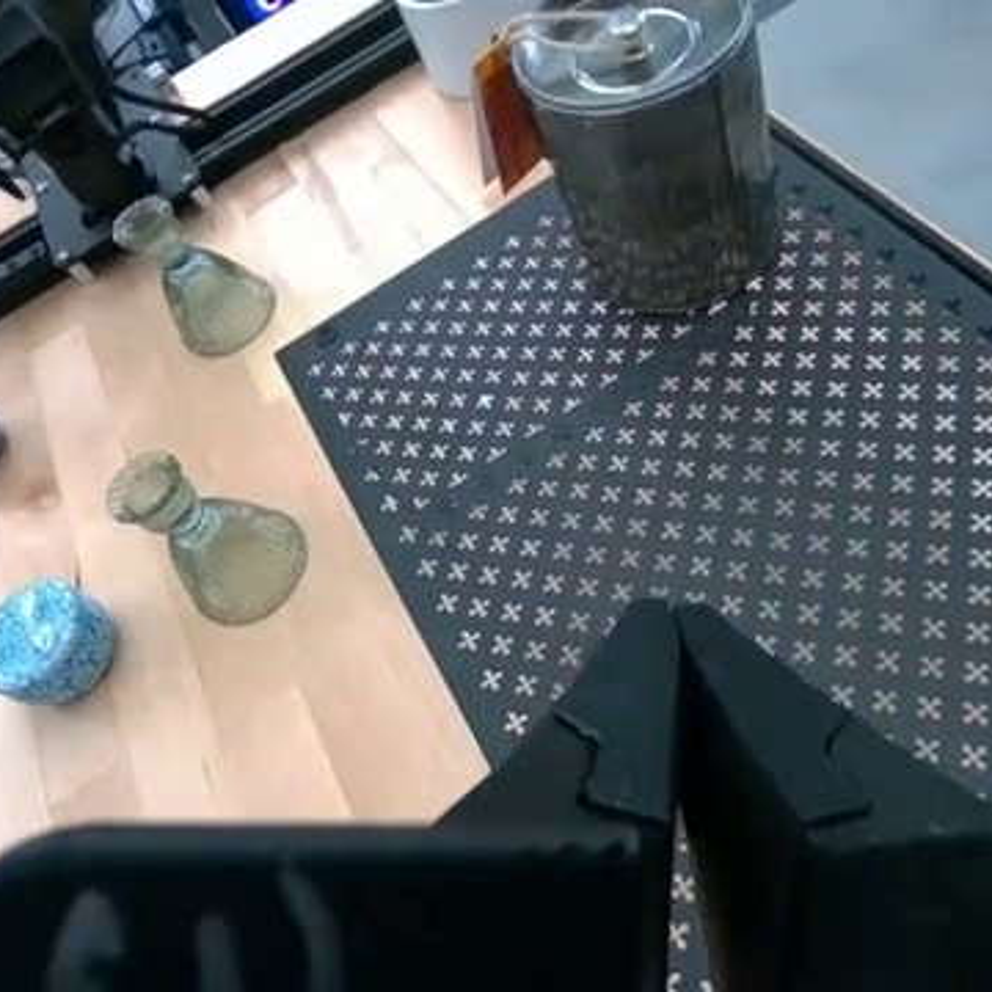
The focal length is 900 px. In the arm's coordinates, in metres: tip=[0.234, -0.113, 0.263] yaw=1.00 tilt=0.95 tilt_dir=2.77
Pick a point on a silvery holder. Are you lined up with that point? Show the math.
Silvery holder: at (657, 139)
Spot straight below the gripper: (786, 857)
Gap right in the image ≈ -0.009 m
Gap up in the image ≈ 0.183 m
Image right, in the arm's axes = (cos(yaw), sin(yaw)) = (cos(1.00), sin(1.00)) = (0.540, 0.841)
Image up, in the arm's axes = (-sin(yaw), cos(yaw)) = (-0.841, 0.540)
Move = gap right · image right + gap up · image up = -0.009 · (0.540, 0.841) + 0.183 · (-0.841, 0.540) = (-0.159, 0.091) m
New position = tip + move = (0.234, -0.113) + (-0.159, 0.091) = (0.075, -0.022) m
Distance to move = √((-0.159)² + 0.091²) = 0.183 m
Lined up (within 0.02 m)? 0.183 ≥ 0.02, so no
